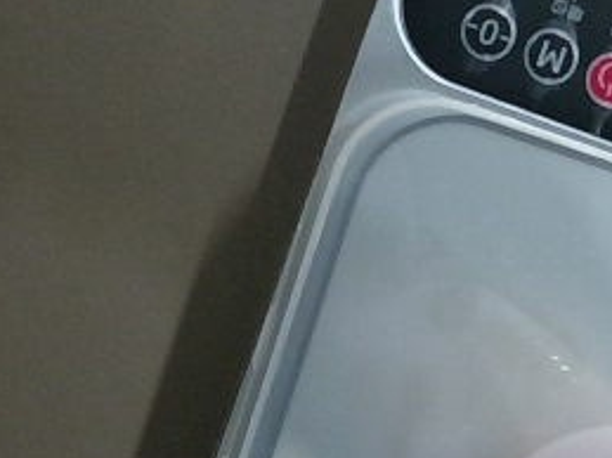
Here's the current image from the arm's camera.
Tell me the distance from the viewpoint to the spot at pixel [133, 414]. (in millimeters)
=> 247 mm
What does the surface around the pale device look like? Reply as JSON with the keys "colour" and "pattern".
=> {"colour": "brownish grey", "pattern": "plain"}
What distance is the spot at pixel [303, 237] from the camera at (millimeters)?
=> 218 mm
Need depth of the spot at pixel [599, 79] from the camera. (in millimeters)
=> 227 mm
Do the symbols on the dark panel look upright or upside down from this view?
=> upside down
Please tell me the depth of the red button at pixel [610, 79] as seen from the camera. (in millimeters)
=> 227 mm
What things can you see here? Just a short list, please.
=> a pale grey device with a flat platform, a dark control panel, round buttons, a plain brownish surface
